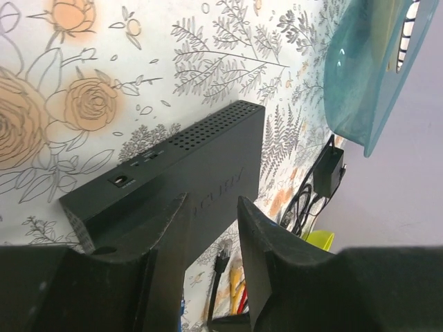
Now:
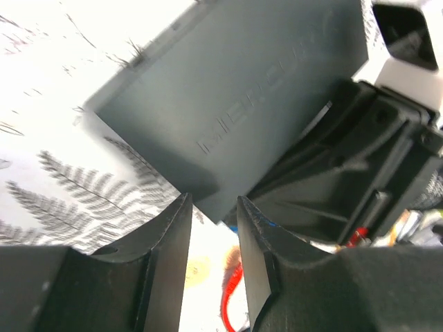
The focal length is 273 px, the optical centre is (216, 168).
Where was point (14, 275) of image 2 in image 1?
on the gripper
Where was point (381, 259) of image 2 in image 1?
on the gripper
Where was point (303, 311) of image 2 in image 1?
on the gripper
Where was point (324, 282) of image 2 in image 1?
on the gripper
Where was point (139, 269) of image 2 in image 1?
on the gripper
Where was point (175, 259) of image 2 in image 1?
on the gripper
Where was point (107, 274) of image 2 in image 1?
on the gripper
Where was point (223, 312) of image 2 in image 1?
out of view
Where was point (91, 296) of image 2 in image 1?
on the gripper
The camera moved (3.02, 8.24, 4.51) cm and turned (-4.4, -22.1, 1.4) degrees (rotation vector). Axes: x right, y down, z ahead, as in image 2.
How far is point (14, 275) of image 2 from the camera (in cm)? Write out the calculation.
Match in image 1: it moves with the camera, so can't triangulate
Depth by eye: about 3.1 cm
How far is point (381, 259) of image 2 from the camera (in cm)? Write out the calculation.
Match in image 1: it moves with the camera, so can't triangulate
Depth by eye: about 3.2 cm
